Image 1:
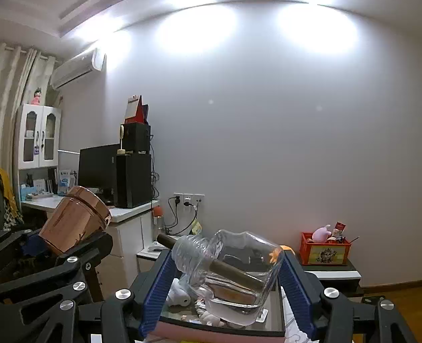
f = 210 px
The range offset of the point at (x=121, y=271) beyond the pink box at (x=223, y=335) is 33.1 inches.
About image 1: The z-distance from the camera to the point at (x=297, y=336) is 10.6 inches.
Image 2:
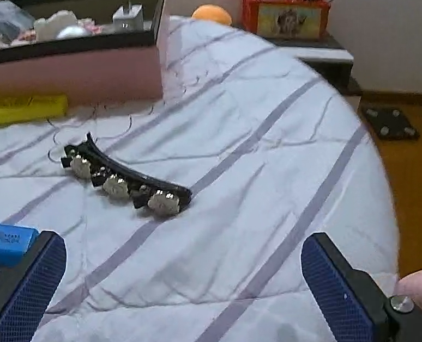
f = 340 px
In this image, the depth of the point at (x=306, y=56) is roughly 42.4 inches.
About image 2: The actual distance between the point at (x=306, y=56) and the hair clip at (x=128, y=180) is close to 41.5 inches.
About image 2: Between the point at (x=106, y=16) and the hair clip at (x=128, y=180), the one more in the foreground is the hair clip at (x=128, y=180).
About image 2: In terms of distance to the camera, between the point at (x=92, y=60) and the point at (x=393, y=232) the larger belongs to the point at (x=92, y=60).
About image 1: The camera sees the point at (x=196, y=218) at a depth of 58.1 inches.
